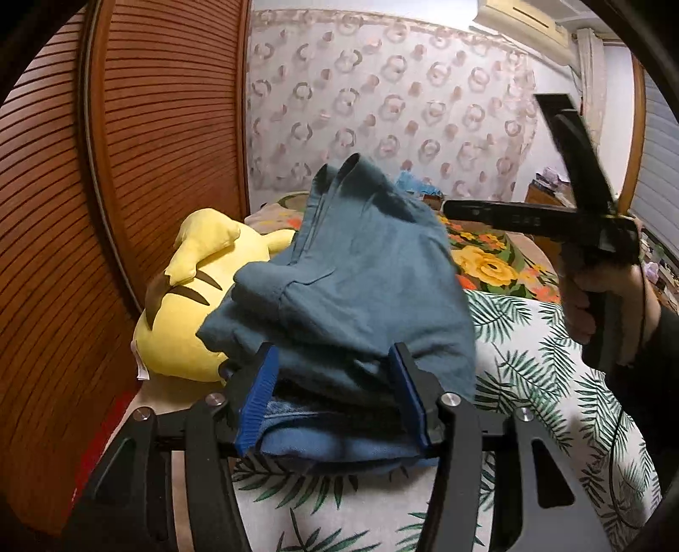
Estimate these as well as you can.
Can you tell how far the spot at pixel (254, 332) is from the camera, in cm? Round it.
The camera is 12 cm from the spot at pixel (254, 332).
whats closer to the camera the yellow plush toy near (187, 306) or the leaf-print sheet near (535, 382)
The closer one is the leaf-print sheet.
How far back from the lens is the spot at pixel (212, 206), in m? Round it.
Estimated at 0.84 m.
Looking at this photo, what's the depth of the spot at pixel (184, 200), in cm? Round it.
Looks like 67 cm.
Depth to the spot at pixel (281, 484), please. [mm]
Roughly 150 mm.
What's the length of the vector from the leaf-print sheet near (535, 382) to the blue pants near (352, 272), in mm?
Best guess: 253 mm.
